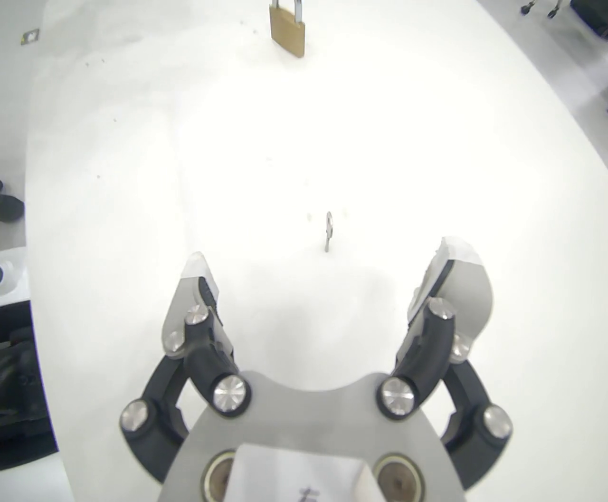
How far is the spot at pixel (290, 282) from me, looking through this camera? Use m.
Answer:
Roughly 0.174 metres
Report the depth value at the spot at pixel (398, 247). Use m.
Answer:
Roughly 0.185 metres
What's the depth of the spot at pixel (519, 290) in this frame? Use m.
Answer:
Roughly 0.181 metres
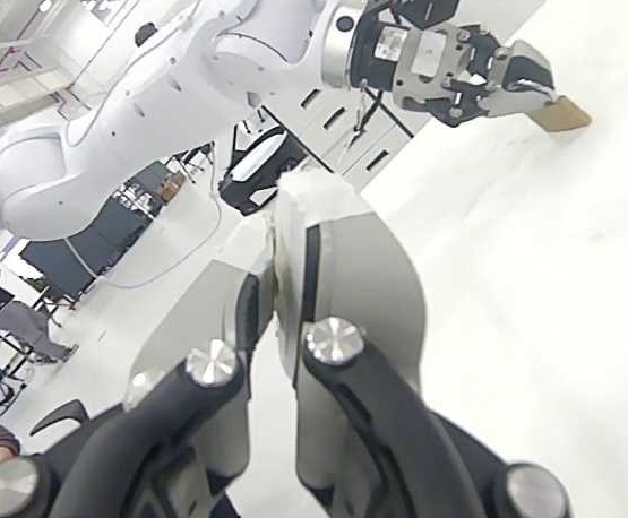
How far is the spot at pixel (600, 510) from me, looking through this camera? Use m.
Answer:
Roughly 0.258 metres
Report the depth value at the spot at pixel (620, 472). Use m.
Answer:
Roughly 0.262 metres
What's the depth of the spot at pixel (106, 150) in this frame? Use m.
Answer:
Roughly 0.511 metres
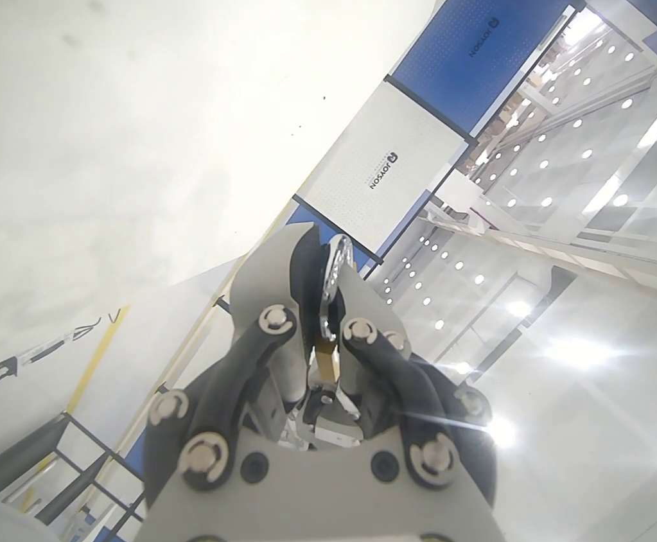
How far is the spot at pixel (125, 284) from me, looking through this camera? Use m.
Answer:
Roughly 0.315 metres
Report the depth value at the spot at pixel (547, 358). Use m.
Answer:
Roughly 5.093 metres
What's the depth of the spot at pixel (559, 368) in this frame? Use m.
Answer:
Roughly 4.833 metres
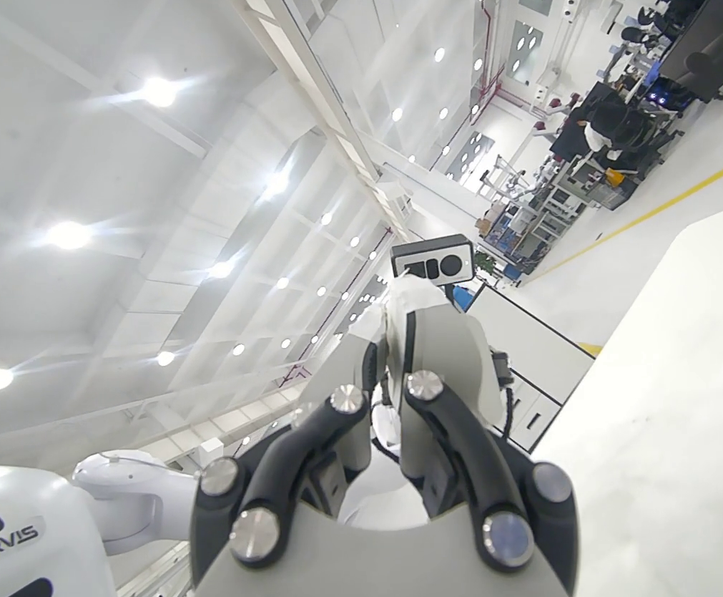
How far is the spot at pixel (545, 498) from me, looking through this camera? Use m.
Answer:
Roughly 0.065 metres
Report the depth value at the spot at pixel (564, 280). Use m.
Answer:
Roughly 4.369 metres
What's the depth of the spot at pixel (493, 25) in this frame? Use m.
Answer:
Roughly 6.052 metres
